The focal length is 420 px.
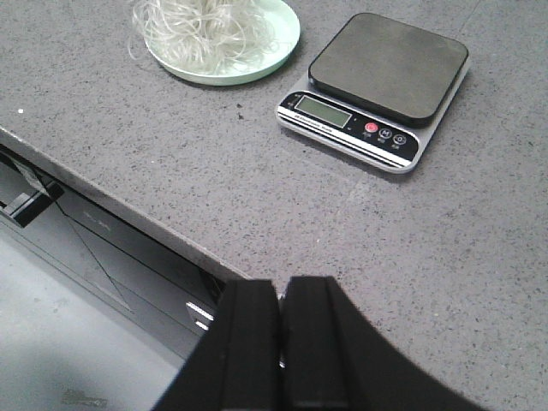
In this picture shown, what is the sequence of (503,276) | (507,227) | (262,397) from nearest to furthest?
(262,397), (503,276), (507,227)

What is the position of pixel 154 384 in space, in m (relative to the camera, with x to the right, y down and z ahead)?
(-0.294, 0.475, 1.072)

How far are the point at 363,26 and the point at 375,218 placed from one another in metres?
0.24

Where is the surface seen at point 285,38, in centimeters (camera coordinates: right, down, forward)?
(1.7, -18.9, 50.9)

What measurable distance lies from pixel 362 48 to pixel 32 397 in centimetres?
112.3

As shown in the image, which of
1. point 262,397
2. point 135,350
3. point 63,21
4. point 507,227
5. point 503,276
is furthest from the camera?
point 135,350

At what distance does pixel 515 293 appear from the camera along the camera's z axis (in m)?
0.33

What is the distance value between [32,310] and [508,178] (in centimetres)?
122.4

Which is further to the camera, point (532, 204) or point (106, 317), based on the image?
point (106, 317)

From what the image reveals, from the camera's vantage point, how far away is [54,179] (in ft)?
1.58

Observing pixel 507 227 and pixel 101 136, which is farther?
pixel 101 136

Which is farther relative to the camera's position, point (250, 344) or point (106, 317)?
point (106, 317)

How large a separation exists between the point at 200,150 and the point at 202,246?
108 mm

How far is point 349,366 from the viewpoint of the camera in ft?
0.26

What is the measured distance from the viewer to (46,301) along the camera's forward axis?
3.919 feet

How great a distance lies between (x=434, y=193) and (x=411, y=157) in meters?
0.04

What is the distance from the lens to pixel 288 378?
3.25 inches

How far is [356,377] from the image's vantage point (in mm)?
76

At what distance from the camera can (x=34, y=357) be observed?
1.11 meters

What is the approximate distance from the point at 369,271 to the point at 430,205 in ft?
0.30

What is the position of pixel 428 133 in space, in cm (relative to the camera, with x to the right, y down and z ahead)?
(15.0, -6.0, 40.5)

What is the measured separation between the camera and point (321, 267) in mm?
344

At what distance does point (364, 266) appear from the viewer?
0.34 metres
